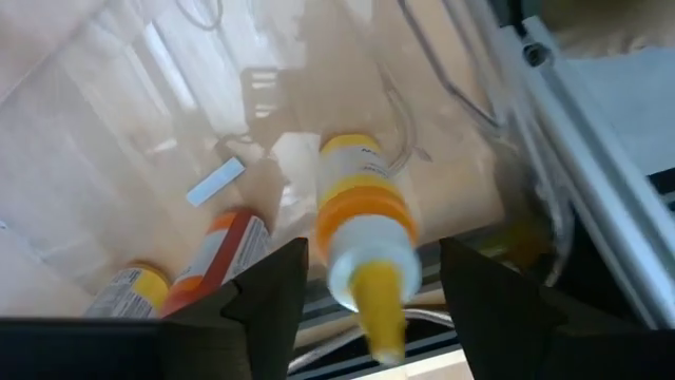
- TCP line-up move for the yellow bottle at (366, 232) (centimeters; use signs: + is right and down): (0, -1)
